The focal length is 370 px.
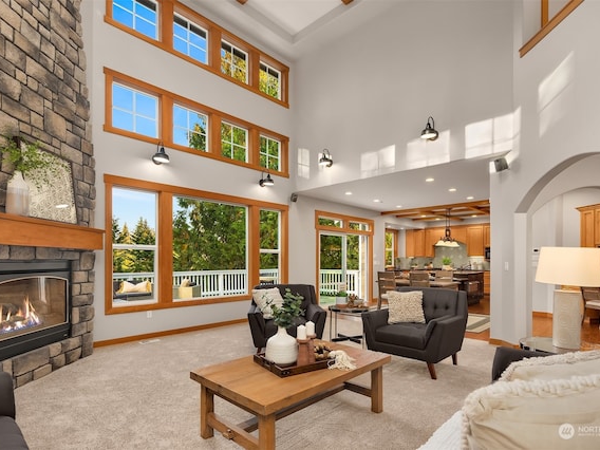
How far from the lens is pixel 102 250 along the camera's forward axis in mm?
4891

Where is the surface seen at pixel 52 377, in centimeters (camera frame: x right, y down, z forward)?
(-242, 149, 358)

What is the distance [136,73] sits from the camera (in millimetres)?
5368

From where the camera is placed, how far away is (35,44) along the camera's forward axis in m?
3.73

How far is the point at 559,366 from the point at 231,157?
20.2ft

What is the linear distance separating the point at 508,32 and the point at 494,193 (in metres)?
2.11

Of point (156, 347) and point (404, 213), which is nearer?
point (156, 347)

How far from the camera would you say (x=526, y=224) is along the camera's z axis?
470 cm

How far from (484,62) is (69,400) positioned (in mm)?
6095

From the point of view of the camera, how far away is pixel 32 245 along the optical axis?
11.1 ft

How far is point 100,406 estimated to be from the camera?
2923 millimetres

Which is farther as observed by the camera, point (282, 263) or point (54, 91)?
point (282, 263)

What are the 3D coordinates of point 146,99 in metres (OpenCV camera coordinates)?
(-2.37, -1.93, 5.64)

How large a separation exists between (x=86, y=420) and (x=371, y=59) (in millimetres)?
6376

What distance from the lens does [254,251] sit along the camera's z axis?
6.88 m

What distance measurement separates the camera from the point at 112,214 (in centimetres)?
514

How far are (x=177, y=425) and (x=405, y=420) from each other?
1631 mm

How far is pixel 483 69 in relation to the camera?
5.03 metres

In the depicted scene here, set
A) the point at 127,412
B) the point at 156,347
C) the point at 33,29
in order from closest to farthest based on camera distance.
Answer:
the point at 127,412 → the point at 33,29 → the point at 156,347

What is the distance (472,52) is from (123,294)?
19.7 ft

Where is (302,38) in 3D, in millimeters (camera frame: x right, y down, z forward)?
(51, -3628, 7133)

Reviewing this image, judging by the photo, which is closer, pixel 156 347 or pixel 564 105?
pixel 564 105

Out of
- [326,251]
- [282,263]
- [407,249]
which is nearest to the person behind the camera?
[282,263]
